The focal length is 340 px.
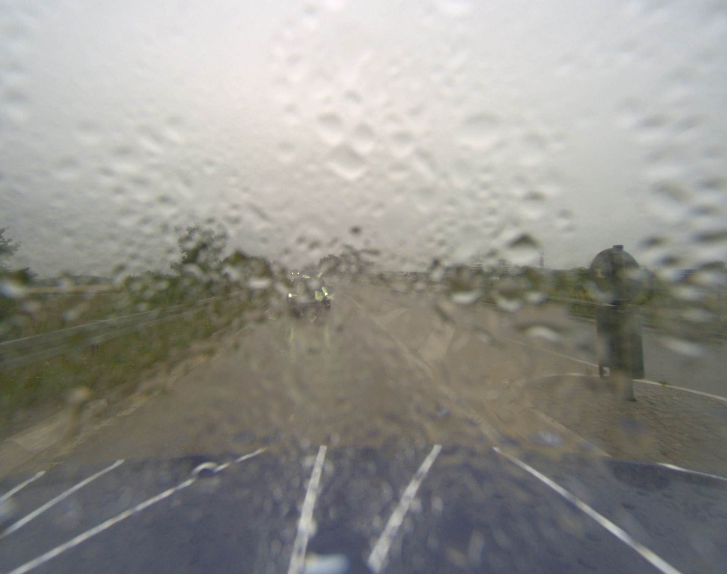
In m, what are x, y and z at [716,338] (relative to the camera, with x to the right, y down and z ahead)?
(7.81, 1.13, 8.64)

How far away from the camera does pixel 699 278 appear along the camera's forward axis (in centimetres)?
1279

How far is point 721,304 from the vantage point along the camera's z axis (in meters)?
13.0

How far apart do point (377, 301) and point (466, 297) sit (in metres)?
4.90

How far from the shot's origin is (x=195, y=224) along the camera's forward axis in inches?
858

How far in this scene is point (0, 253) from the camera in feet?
23.6

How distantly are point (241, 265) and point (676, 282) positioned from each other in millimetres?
44099

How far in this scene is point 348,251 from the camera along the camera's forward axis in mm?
77514

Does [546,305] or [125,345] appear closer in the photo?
[125,345]

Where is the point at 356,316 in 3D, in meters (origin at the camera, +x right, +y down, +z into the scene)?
(-0.32, 1.08, 12.54)

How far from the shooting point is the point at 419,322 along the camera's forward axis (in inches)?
440

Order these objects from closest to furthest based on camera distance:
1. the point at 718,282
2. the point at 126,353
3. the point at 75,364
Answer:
the point at 75,364
the point at 126,353
the point at 718,282

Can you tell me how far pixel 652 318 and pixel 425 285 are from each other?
16428 millimetres

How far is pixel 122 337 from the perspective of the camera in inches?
199

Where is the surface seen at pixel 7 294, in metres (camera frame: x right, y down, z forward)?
(-8.37, 0.18, 7.03)

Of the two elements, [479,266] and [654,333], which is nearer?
[654,333]

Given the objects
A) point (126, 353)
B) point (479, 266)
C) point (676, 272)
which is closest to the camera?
point (126, 353)

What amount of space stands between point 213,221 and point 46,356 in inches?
779

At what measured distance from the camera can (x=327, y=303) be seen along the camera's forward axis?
14.5m

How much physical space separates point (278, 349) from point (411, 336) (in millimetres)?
3382

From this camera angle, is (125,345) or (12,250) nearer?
(125,345)

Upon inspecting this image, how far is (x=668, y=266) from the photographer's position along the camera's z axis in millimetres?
13741

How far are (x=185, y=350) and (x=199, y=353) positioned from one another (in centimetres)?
29
